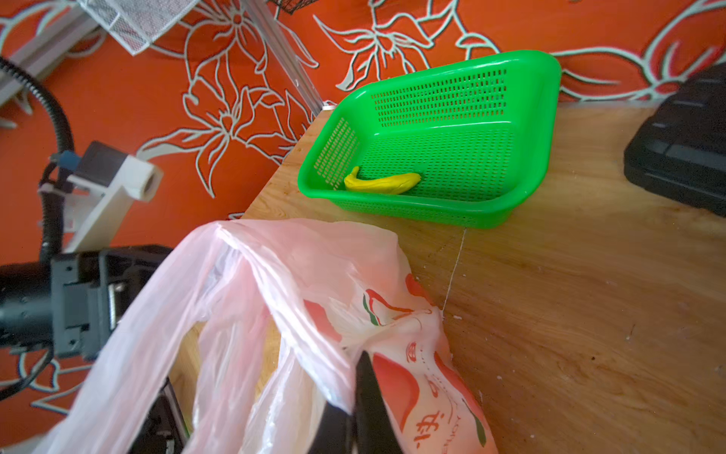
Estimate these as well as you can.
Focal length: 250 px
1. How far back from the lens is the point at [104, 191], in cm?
Approximately 20.1 cm.
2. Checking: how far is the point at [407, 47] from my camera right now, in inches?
Approximately 20.0 in.
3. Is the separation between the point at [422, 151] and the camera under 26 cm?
No.
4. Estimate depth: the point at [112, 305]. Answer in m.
Approximately 0.171 m.
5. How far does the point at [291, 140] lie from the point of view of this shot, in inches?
Approximately 31.3 in.
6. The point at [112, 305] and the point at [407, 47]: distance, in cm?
Approximately 57.0 cm.
